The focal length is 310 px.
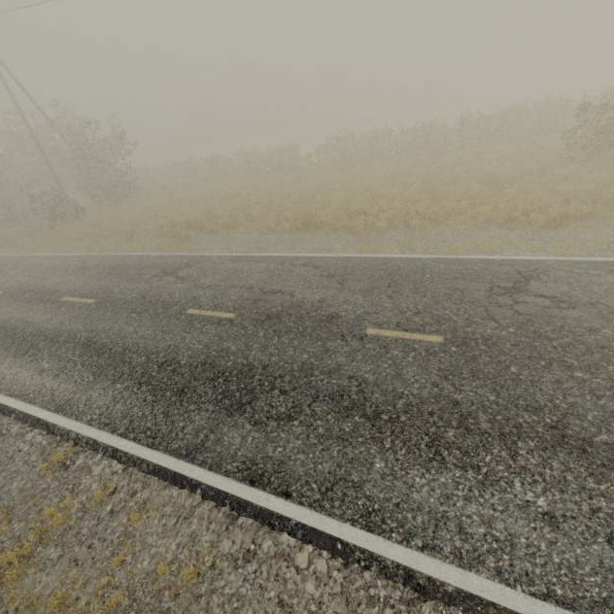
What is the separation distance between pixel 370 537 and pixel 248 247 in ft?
34.8

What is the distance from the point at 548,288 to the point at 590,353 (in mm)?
2035

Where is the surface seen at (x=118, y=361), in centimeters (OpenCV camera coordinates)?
(-456, 132, 750)

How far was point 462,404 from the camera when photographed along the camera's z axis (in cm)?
486

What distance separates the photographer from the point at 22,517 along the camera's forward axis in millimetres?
5016

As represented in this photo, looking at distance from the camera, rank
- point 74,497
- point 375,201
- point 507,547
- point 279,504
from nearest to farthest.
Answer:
point 507,547 → point 279,504 → point 74,497 → point 375,201

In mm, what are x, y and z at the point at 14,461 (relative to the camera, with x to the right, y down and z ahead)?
(-5611, 2964, 5953)

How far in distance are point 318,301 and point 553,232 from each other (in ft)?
23.7

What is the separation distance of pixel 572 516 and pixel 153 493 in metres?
5.62

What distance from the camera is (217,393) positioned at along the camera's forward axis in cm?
606

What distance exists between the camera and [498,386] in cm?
499

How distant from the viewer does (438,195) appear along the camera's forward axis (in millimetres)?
12101

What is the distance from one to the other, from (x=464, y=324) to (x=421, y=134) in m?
16.1

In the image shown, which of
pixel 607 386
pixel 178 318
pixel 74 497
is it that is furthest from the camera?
pixel 178 318

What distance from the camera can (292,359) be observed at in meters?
6.37

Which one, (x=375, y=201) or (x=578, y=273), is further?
(x=375, y=201)

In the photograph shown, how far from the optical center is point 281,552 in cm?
396

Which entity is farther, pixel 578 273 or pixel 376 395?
pixel 578 273

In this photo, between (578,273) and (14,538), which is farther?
(578,273)

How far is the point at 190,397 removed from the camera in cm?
613

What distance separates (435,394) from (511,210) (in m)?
7.67

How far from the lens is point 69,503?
4.99 metres

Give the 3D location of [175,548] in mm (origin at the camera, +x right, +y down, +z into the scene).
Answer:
(-1796, 3289, 4240)
